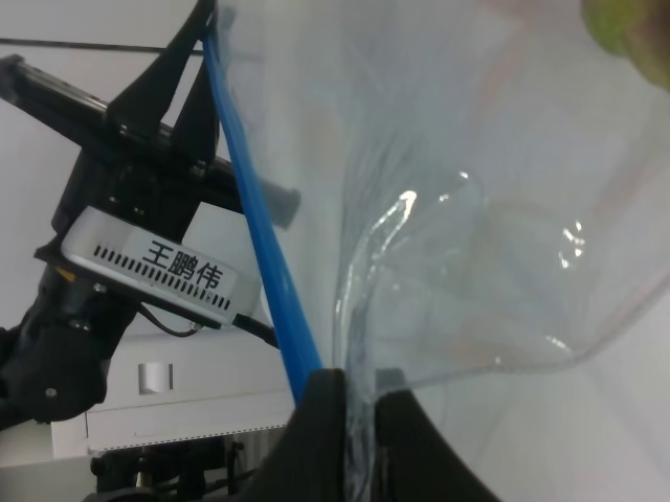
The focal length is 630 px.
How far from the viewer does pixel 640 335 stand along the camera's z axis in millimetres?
231

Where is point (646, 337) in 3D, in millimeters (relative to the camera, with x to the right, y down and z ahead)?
(113, 30, 229)

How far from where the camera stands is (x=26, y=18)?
2.358 ft

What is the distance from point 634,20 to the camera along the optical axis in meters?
0.231

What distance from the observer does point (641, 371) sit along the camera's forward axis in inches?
9.22

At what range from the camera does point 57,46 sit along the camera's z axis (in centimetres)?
73.1

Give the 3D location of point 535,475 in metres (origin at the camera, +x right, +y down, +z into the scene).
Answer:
(0.091, 0.099, 0.285)

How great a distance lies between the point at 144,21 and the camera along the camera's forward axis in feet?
2.413

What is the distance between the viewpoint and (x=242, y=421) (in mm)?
1347

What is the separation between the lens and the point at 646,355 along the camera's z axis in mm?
236

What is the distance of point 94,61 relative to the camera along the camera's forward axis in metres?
0.743
